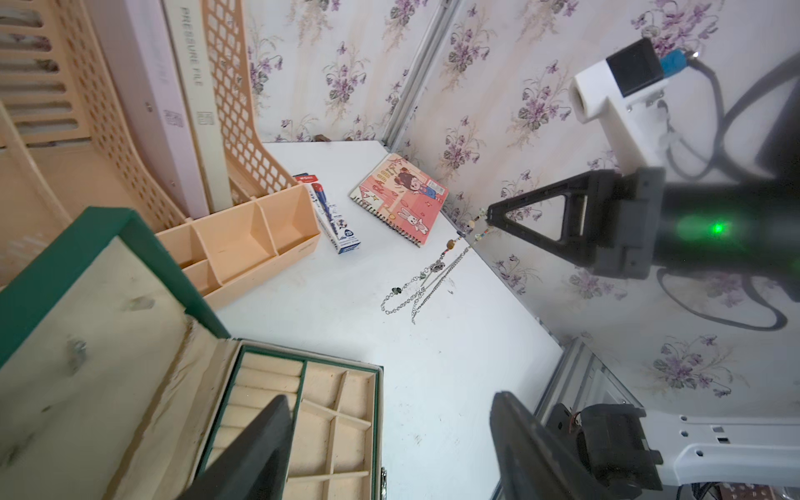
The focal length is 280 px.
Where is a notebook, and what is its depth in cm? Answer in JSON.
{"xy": [398, 193], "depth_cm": 69.7}
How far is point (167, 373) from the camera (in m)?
0.228
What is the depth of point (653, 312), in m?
0.576
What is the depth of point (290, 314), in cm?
39.6
